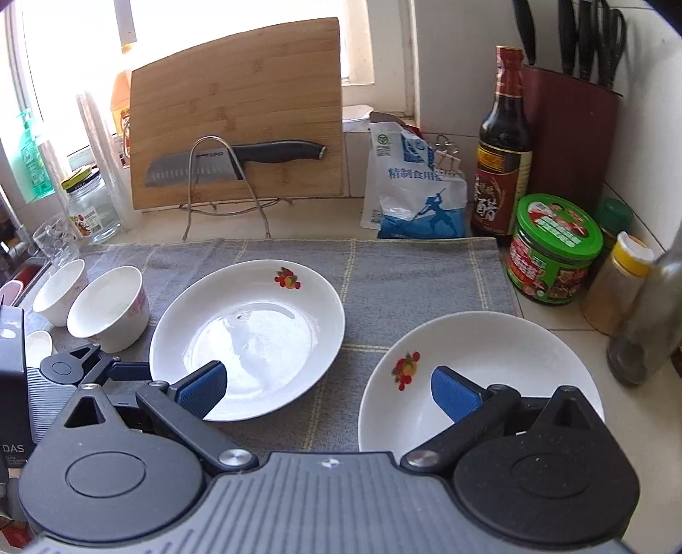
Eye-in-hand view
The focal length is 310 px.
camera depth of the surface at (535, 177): 29.9 cm
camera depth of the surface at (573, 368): 18.7 cm
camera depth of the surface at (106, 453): 4.7 cm
